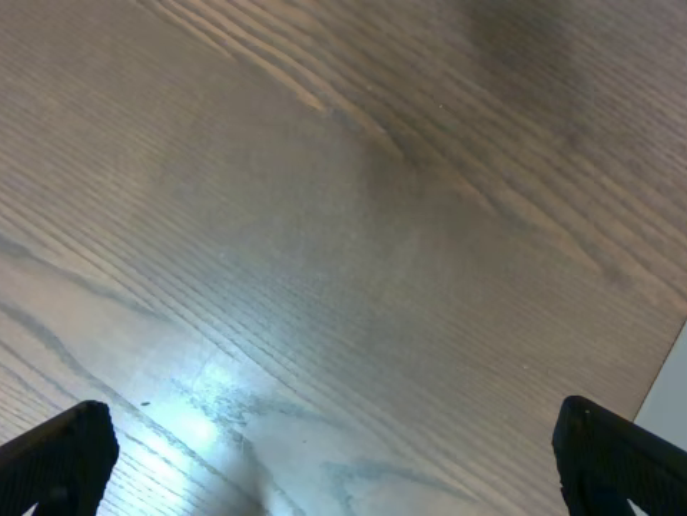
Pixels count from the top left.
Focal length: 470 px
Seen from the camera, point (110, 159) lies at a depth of 12.4 inches.
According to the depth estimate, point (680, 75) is 13.2 inches from the camera.
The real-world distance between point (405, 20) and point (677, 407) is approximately 12.3 inches.
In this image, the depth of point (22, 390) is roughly 12.3 inches.
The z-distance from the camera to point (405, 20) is 12.9 inches.
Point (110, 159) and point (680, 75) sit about 15.9 inches from each other.
